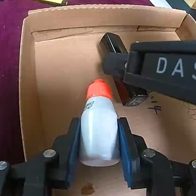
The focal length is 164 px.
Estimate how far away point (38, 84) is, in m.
0.146
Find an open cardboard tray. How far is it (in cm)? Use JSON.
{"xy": [27, 75], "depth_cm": 12.5}
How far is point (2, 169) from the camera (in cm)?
6.2
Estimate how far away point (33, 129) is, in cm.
10.8
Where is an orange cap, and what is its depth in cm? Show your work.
Position in the image: (98, 90)
Opposite edges: (87, 89), (110, 89)
Size in pixels = 110 - 87 = 23 px
Physical size ~ 1.9 cm
Distance from the camera = focal length * physical size / size in pixels = 164 * 1.9 / 23 = 13.5 cm
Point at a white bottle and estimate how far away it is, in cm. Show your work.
Position in the image: (98, 131)
Opposite edges: (80, 123), (117, 123)
Size in pixels = 117 - 80 = 37 px
Physical size ~ 2.5 cm
Distance from the camera = focal length * physical size / size in pixels = 164 * 2.5 / 37 = 11.1 cm
